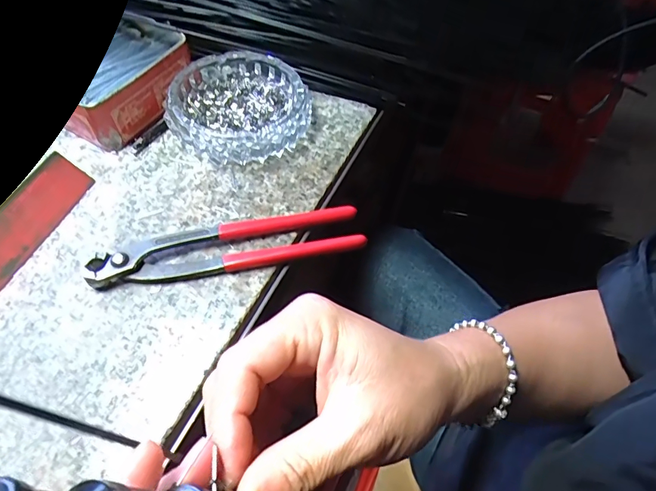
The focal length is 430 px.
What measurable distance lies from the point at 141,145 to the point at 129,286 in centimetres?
14.2

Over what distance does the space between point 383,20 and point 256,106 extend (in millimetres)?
159

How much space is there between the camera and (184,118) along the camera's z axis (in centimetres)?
35.7

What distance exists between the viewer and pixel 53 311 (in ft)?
0.959

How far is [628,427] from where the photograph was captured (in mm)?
206

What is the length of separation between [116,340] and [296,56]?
29.4 cm

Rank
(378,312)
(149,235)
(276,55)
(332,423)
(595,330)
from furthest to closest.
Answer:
1. (378,312)
2. (276,55)
3. (149,235)
4. (595,330)
5. (332,423)

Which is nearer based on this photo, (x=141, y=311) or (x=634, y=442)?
(x=634, y=442)

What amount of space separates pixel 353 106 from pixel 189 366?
283 mm

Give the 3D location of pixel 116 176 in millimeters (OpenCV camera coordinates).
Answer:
(-177, -58, 359)

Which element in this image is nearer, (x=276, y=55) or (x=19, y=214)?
(x=19, y=214)

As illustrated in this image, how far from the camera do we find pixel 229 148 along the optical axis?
354 millimetres

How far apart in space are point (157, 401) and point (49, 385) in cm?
6.9

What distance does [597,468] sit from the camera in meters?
0.214

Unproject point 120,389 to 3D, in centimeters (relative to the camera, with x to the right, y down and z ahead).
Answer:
(-12.9, 9.0, 26.7)

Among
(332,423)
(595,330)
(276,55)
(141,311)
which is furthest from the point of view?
(276,55)

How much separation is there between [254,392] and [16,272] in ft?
0.819

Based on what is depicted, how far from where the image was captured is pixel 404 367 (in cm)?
17.3

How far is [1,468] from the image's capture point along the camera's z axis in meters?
0.240

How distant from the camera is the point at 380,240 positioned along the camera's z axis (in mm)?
511

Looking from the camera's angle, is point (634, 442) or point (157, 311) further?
point (157, 311)

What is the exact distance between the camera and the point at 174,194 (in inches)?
13.85

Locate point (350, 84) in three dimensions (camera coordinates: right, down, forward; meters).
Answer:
(0.022, -0.156, 0.414)
